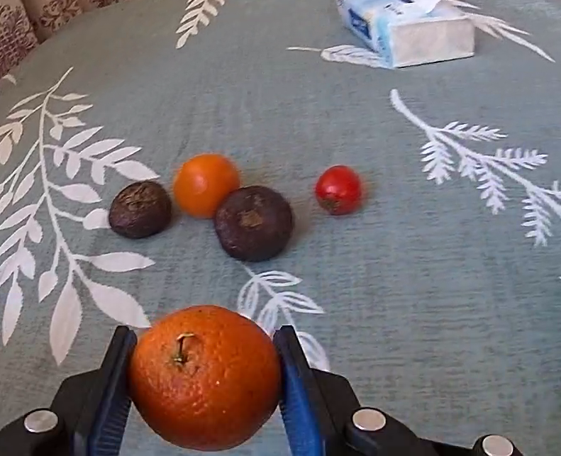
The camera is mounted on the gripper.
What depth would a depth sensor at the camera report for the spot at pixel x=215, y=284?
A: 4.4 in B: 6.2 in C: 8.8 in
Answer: C
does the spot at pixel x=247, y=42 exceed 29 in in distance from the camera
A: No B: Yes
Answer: A
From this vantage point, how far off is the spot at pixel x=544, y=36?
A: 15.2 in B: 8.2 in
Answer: A
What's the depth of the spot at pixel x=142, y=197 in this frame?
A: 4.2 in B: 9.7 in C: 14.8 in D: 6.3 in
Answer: B
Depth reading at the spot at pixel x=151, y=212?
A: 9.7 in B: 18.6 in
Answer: A
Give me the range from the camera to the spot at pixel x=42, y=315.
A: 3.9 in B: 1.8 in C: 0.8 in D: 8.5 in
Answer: D
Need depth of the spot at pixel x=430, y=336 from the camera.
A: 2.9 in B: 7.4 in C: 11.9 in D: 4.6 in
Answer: B
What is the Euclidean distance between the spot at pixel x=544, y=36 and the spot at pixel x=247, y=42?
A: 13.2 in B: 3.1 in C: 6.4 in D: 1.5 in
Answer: A
